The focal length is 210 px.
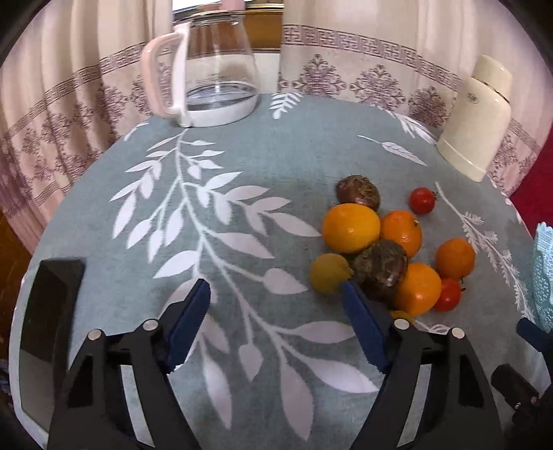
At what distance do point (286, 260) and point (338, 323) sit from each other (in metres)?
0.056

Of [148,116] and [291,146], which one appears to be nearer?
[291,146]

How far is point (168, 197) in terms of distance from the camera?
0.183 metres

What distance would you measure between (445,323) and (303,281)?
12.3 cm

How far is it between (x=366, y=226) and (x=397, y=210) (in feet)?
0.132

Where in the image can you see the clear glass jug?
[218,69]

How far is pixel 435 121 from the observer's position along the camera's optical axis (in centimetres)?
42.2

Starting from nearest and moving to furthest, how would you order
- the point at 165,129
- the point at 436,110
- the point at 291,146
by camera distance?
the point at 291,146 → the point at 165,129 → the point at 436,110

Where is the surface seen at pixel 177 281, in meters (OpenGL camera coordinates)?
(-0.066, -0.037, -0.132)

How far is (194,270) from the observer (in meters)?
0.139

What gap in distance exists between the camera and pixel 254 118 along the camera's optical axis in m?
0.309

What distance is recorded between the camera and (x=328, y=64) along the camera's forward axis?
377 mm

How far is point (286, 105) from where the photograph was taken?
343 mm

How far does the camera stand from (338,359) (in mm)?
105

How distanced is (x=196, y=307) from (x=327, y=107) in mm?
392

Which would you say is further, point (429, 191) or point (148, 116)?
point (148, 116)

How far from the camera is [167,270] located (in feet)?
0.447

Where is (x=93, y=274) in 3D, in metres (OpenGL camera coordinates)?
(-0.148, -0.039, -0.125)
